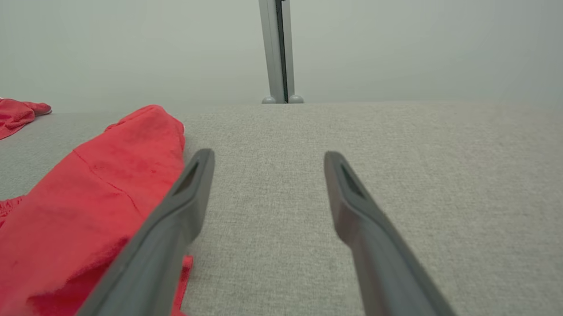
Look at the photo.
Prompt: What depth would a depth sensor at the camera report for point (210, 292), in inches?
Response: 7.6 inches

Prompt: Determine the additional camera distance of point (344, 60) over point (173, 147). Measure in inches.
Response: 15.1 inches

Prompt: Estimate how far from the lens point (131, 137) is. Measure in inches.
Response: 9.4 inches

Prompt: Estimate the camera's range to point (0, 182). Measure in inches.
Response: 12.3 inches

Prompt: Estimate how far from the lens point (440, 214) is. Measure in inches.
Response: 8.9 inches

